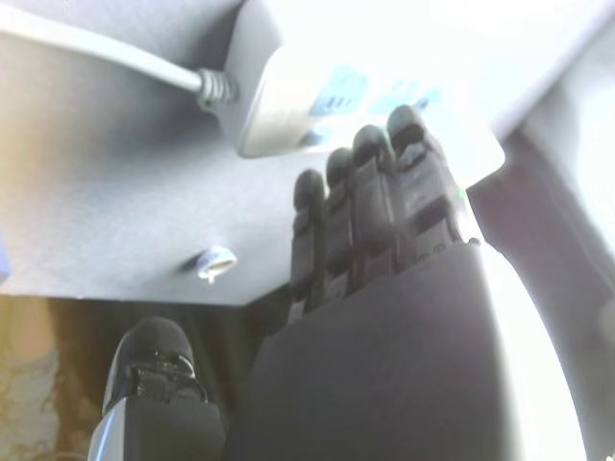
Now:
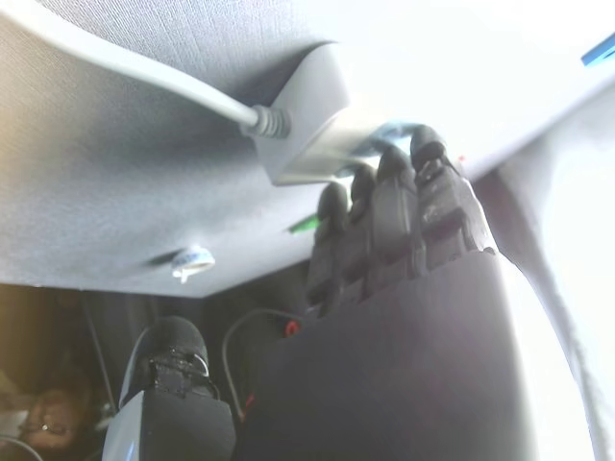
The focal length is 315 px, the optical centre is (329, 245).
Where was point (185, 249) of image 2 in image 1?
[207, 250]
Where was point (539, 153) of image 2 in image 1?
[560, 102]
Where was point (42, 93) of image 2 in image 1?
[24, 95]
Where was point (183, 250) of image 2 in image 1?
[205, 251]
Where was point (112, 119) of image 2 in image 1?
[92, 114]
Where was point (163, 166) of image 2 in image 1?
[155, 159]
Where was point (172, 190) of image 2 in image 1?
[172, 185]
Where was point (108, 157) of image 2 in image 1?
[101, 155]
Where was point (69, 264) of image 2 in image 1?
[102, 273]
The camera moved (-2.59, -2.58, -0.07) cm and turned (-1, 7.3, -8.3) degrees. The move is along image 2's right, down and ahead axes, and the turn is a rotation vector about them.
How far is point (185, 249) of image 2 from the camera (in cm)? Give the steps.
Same point in image 1: (207, 250)
Lens distortion: small
With the camera's turn undone = (207, 250) rotated by (1, -7.3, 8.3) degrees = (159, 223)
Disparity in x = 159 − 185 = -26 px
Pixels from centre = 159 − 329 = -170 px
Depth = (focal length × move right − pixels from centre × move ahead) / disparity = (315 × (-2.59) − (-170) × (-0.07)) / (-26) = (-815.85 − 11.9) / (-26) = -827.75 / (-26) = 31.8 cm
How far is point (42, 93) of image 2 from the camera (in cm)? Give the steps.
Same point in image 1: (24, 95)
Lens distortion: too large to triangulate
Depth ≈ 10.0 cm
